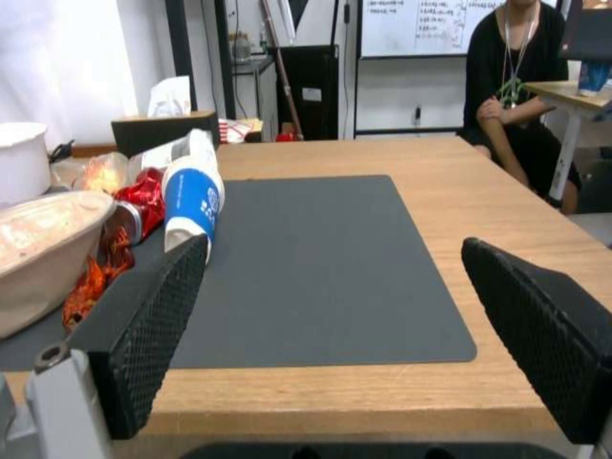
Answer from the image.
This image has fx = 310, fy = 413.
[request] Estimate the camera's range to the spot at pixel (245, 430). Answer in a sentence.
[reply] It's about 9.4 inches away.
[request] Does the camera see the spot at pixel (272, 271) from a shorter distance than the spot at pixel (343, 164)? Write 1 for yes and 0 for no.
[reply] 1
[request] What's the z-distance of the spot at pixel (473, 331) from the camera? Answer in a sentence.
[reply] The depth is 11.2 inches.
